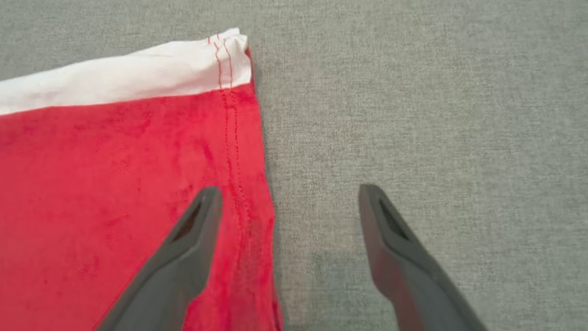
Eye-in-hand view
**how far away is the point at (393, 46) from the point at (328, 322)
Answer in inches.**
5.8 inches

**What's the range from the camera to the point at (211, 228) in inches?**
3.7 inches

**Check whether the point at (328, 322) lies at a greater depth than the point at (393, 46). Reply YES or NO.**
NO

